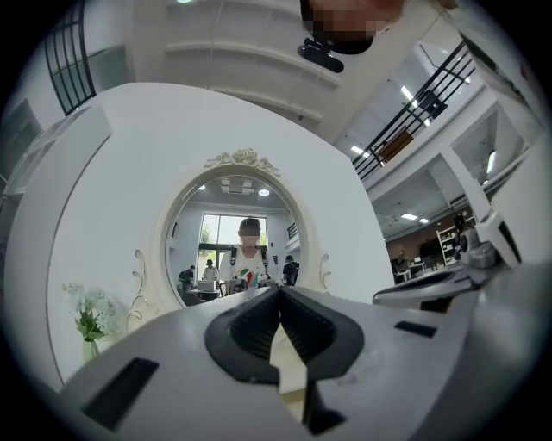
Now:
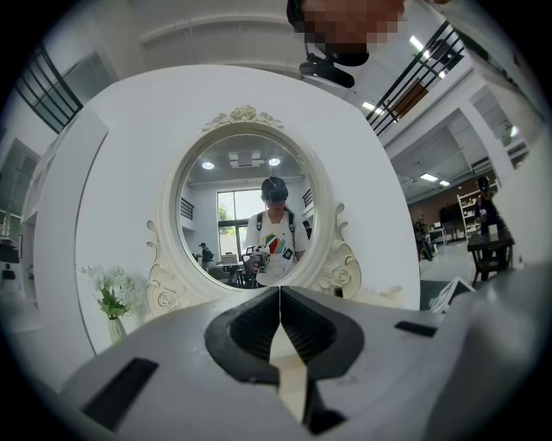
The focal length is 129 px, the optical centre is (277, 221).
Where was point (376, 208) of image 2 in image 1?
[355, 254]
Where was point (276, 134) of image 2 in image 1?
[272, 181]
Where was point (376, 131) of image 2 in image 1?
[361, 174]
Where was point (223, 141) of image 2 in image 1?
[222, 178]
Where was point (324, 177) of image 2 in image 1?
[311, 227]
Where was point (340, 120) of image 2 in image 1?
[330, 169]
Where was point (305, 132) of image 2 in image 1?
[298, 180]
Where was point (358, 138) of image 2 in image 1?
[344, 187]
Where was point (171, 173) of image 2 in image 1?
[167, 203]
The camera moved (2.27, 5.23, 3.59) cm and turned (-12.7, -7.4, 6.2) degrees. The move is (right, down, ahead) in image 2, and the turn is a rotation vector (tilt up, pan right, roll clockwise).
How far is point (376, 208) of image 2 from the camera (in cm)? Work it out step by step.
In image 1: (355, 254)
Lens distortion: too large to triangulate
Depth by eye ≈ 48.7 cm
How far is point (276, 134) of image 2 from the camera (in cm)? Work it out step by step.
In image 1: (272, 181)
Lens distortion: too large to triangulate
Depth by eye ≈ 45.2 cm
